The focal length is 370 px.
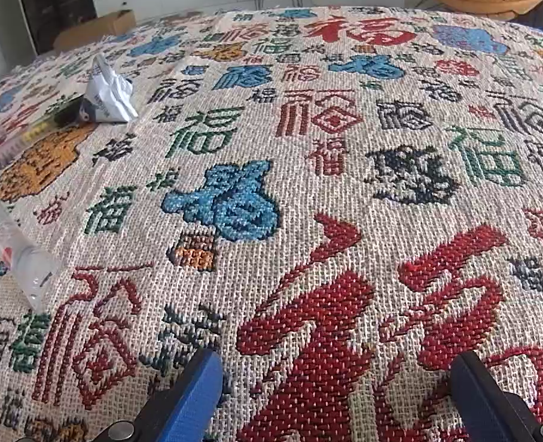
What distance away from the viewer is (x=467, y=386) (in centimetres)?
8.5

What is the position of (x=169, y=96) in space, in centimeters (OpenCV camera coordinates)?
(-8.4, -10.0, 27.8)

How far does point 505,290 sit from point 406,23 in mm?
367

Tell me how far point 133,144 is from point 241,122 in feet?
0.242

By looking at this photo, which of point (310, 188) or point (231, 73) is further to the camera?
point (231, 73)

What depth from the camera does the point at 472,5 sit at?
1.272m

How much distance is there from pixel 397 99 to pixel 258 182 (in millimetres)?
119

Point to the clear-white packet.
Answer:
(18, 250)

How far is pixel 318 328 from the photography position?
12.5cm

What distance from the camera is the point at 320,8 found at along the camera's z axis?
436 mm

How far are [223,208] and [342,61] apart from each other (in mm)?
189

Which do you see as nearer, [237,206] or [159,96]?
[237,206]

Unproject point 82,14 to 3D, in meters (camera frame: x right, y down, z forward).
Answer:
(-1.664, -1.754, 2.480)

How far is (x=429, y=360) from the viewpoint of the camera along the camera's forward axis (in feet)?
0.357

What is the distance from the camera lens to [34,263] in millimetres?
162

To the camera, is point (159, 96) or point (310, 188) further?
point (159, 96)

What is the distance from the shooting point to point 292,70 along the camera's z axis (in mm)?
284

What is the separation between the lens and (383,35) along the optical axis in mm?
340
